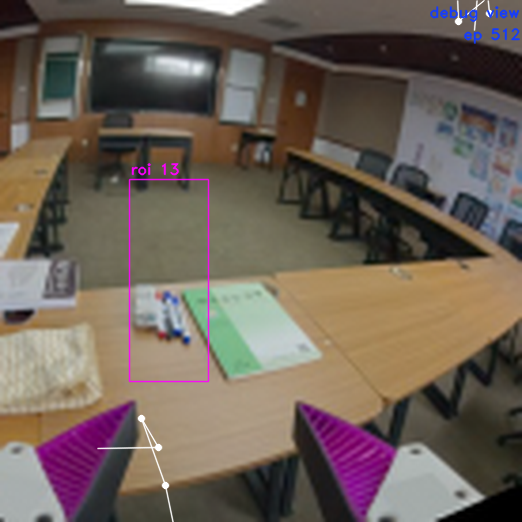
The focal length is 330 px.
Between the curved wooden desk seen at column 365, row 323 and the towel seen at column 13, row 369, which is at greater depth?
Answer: The curved wooden desk.
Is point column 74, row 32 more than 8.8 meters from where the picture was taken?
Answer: No.
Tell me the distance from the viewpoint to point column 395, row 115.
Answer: 5.31 meters.
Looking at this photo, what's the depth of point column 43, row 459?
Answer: 0.08 meters.
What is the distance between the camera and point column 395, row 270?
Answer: 1.19 meters.
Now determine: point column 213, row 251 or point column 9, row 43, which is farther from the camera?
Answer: Point column 9, row 43.
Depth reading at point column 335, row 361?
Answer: 0.66 meters.
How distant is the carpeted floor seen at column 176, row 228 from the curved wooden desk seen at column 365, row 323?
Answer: 2.47 meters.
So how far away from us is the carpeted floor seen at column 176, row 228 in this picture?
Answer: 3.00 meters.
